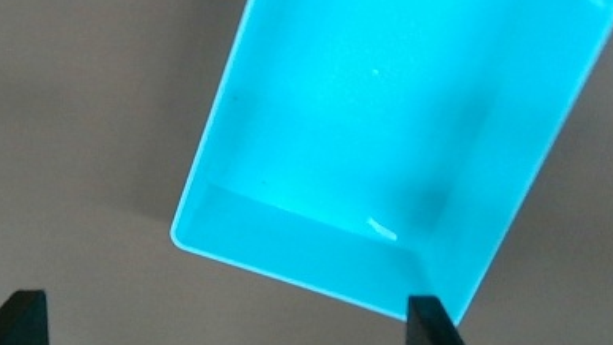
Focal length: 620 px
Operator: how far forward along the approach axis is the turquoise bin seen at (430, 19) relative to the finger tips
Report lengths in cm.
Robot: 35.3 cm
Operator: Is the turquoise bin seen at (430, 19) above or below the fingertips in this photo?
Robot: above
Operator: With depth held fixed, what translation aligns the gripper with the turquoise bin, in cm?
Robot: right: 14.4 cm, up: 7.3 cm
